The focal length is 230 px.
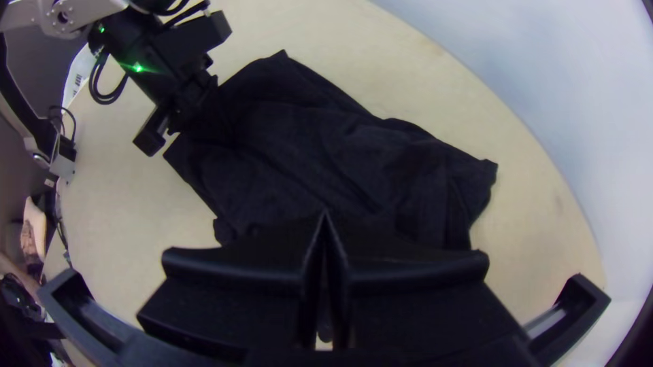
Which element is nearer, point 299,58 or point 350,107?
point 350,107

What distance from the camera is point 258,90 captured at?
263mm

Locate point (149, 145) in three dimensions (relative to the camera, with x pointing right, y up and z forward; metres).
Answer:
(-0.147, 0.009, 0.152)

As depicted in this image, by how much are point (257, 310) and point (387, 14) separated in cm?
41.0

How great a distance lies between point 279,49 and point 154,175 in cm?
24.6

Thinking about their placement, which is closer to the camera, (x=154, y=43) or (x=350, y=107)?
(x=154, y=43)

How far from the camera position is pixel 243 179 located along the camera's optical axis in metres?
0.219

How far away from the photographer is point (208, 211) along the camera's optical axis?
0.749ft

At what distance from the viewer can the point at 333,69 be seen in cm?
28.5

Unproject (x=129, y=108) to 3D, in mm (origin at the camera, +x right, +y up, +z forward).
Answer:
(-346, 83, 294)

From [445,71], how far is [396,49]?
77 millimetres

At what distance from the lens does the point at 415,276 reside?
0.039 m

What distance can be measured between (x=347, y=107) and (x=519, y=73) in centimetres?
28.2

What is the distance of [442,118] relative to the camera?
0.254 meters

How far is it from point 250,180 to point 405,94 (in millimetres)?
203

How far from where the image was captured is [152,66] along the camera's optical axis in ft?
0.505

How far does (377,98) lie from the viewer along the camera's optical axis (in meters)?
0.267

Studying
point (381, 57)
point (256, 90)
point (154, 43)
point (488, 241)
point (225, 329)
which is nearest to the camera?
point (225, 329)

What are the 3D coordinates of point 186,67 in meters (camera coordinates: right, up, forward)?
(-0.130, 0.081, 0.176)

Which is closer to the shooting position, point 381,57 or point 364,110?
point 364,110

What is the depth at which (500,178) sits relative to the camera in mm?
224

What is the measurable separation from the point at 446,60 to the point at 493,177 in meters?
0.180

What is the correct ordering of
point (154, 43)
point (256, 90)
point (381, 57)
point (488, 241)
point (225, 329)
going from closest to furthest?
point (225, 329), point (154, 43), point (488, 241), point (256, 90), point (381, 57)
